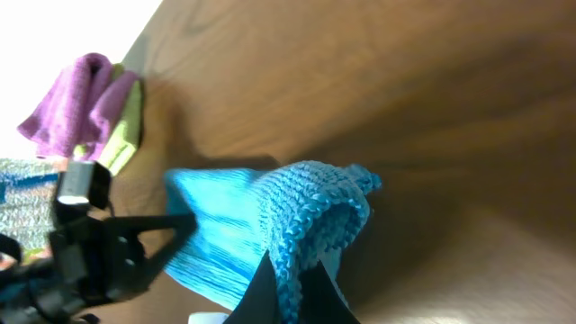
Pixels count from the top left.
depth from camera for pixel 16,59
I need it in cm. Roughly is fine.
58 centimetres
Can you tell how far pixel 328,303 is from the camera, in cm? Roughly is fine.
6 centimetres
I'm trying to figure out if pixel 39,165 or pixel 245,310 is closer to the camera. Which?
pixel 245,310
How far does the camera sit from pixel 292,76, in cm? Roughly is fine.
22 centimetres
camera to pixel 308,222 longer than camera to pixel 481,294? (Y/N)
N
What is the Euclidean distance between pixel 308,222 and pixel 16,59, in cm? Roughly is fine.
77 centimetres
